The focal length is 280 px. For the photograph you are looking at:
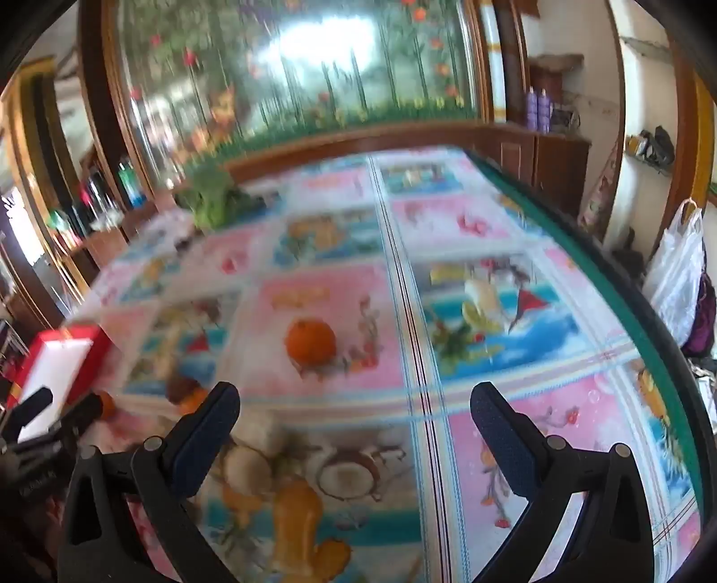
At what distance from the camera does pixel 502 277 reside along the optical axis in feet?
0.69

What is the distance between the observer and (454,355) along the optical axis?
16.7 cm

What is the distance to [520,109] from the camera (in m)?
0.93

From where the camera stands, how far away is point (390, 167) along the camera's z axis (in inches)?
17.45

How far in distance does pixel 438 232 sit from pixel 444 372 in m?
0.17

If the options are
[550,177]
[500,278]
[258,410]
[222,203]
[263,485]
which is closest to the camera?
[263,485]

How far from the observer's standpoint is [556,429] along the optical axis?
0.372 feet

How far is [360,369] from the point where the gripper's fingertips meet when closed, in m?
0.04

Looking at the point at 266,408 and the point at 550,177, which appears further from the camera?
the point at 550,177

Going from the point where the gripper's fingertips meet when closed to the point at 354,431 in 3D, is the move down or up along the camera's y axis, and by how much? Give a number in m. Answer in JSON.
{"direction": "down", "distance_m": 0.034}

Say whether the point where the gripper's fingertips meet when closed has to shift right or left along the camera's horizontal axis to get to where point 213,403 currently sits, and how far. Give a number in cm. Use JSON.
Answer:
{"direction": "left", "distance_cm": 5.0}

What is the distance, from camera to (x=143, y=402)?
0.17 m

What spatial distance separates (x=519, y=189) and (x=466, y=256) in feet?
0.69

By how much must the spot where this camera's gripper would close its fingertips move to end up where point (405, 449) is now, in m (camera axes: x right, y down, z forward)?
(0.025, 0.040, 0.001)

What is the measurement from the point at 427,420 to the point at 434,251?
0.543ft

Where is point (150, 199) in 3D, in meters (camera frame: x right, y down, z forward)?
(-1.079, -0.547, 1.086)

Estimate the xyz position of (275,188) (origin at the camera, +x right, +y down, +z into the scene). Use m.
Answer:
(-0.150, -0.216, 0.471)

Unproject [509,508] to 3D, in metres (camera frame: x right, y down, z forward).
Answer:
(0.076, 0.101, 0.091)

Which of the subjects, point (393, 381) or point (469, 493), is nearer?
point (469, 493)

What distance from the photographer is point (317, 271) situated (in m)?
0.26

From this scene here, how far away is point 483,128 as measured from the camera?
96.5cm

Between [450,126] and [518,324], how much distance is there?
1.17 metres

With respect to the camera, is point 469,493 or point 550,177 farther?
point 550,177

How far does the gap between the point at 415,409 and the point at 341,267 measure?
0.15m

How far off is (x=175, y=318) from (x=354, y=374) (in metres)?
0.20

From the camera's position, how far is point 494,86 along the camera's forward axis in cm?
91.5

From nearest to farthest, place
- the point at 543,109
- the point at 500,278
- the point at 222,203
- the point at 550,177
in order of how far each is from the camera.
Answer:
the point at 500,278, the point at 222,203, the point at 543,109, the point at 550,177
